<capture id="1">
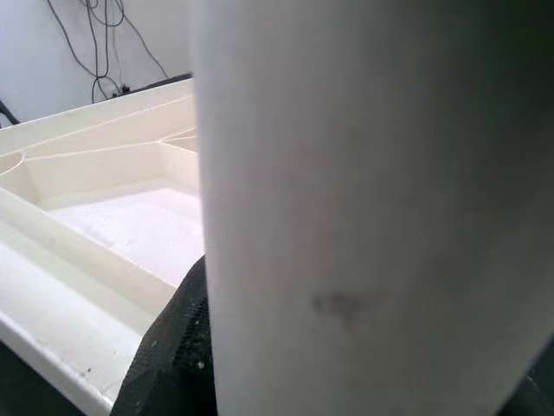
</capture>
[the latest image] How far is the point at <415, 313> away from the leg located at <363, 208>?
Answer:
0.9 inches
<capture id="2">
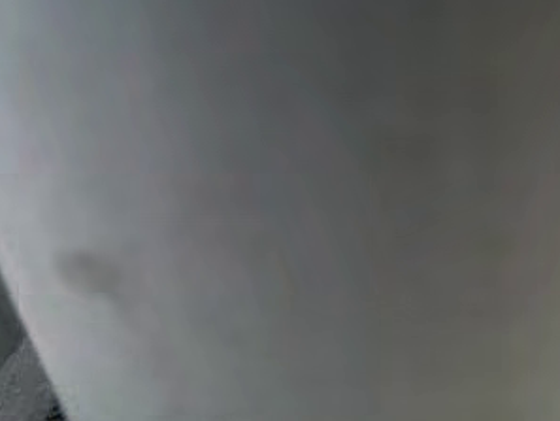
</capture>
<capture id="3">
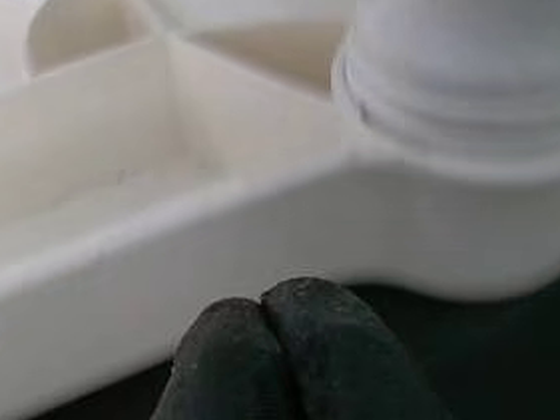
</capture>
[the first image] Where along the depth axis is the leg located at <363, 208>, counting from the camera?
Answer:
2.1 inches
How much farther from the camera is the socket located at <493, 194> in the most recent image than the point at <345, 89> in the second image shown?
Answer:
4.1 inches
